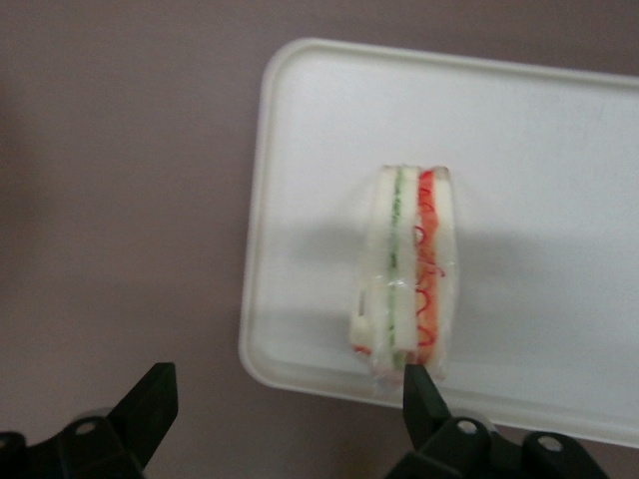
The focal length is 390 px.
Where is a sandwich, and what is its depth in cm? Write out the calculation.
Pixel: (411, 274)
Edges: (363, 267), (457, 279)
Size in pixels = √((457 − 363)² + (279 − 267)²) = 95 px
Real size ≈ 5.7 cm
Distance = focal length × real size / size in pixels = 390 × 5.7 / 95 = 23.4 cm
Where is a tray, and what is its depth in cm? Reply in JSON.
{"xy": [539, 150], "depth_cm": 27.5}
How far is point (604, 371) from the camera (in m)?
0.307
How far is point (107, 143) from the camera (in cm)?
30.5
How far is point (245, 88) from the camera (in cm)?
28.6
